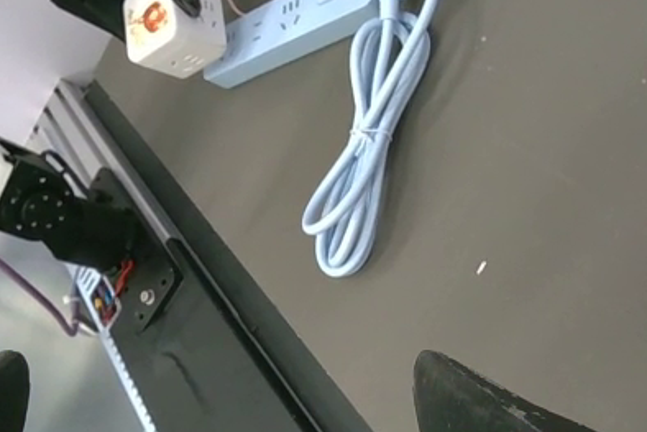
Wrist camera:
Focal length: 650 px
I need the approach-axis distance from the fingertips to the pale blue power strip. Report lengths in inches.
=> About 14.1 inches along the axis.
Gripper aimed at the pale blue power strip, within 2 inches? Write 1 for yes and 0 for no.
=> 0
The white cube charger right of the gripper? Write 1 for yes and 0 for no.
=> 0
